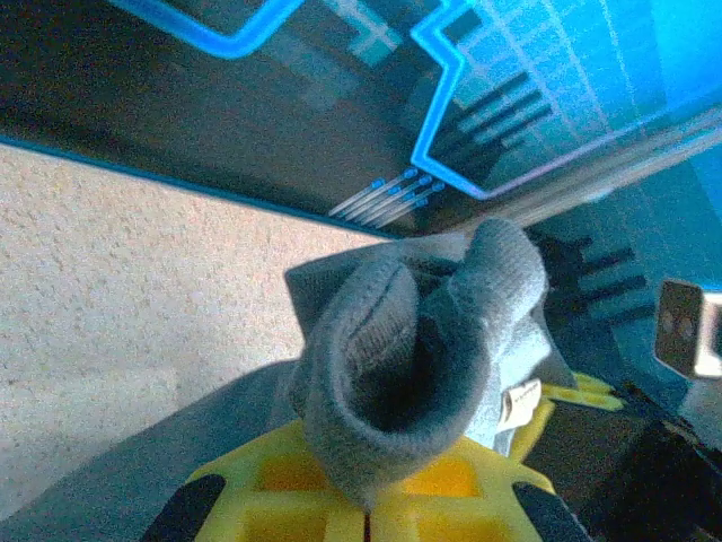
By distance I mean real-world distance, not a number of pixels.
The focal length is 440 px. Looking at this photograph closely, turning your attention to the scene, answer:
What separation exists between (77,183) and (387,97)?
27.1 cm

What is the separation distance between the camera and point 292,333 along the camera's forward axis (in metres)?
0.468

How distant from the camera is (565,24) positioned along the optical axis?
36.8cm

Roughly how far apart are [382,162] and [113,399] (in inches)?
14.06

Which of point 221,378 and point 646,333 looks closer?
point 221,378

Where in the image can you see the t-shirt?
(412, 339)

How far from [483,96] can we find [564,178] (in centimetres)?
30.4

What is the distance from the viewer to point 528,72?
418mm

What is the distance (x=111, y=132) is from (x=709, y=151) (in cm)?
71.9

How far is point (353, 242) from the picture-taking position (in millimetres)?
624

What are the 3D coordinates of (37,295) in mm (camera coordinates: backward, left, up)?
(-296, 220, -17)

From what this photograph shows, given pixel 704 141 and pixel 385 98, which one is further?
pixel 704 141

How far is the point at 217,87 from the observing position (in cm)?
33.9

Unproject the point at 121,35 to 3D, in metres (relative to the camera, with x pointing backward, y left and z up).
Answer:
(-0.278, 0.153, 0.150)

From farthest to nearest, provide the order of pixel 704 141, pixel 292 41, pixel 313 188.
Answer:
pixel 704 141 > pixel 313 188 > pixel 292 41

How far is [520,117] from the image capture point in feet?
1.611

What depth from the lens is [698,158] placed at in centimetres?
59.7

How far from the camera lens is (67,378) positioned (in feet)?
0.957
